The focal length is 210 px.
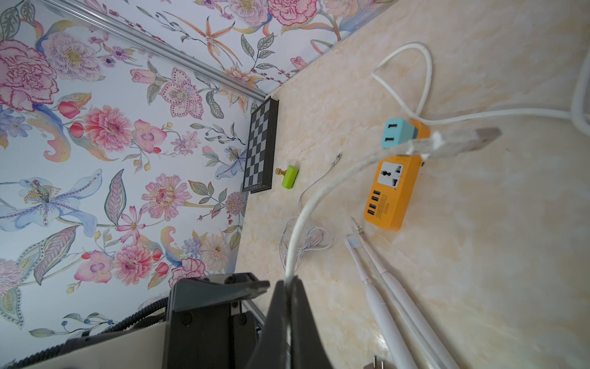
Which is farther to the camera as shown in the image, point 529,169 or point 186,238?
point 186,238

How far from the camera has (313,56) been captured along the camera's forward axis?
641 mm

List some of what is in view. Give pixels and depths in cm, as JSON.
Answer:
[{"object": "chessboard", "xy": [259, 147], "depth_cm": 74.1}, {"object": "orange power strip", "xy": [392, 194], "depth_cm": 31.1}]

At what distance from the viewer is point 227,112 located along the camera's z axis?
2.827 ft

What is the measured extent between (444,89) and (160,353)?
430 mm

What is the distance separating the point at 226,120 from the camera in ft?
2.811

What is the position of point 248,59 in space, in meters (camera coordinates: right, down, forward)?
(-0.138, -0.377, 0.712)

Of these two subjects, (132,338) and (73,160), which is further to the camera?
(73,160)

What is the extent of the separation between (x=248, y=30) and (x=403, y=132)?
53.2 centimetres

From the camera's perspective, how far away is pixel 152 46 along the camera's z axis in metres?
0.689

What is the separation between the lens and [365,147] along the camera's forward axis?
1.333 feet

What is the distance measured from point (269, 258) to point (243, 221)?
308 millimetres

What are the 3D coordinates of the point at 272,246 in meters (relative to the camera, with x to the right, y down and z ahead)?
(-0.049, 0.193, 0.617)

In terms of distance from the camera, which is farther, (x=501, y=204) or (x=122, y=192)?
(x=122, y=192)

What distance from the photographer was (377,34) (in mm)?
436

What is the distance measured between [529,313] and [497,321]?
1.09 inches

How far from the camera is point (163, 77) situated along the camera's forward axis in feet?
2.396

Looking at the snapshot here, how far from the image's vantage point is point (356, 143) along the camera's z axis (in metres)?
0.426
